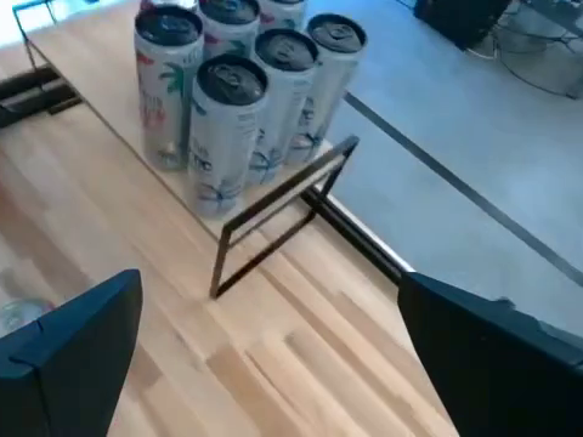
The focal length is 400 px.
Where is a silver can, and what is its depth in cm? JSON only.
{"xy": [286, 55], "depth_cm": 31.8}
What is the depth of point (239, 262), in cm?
54.7
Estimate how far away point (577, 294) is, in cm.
166.4
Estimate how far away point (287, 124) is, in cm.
35.8
